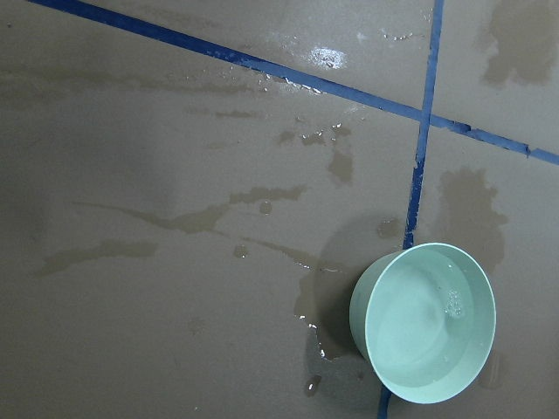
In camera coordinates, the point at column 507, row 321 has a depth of 38.6 centimetres.
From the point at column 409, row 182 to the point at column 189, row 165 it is 18.7 centimetres.
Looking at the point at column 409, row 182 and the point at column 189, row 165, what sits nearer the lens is the point at column 189, row 165.
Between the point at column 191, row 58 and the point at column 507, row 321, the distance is 36.5 centimetres.
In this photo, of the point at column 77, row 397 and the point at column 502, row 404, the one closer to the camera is the point at column 77, row 397.
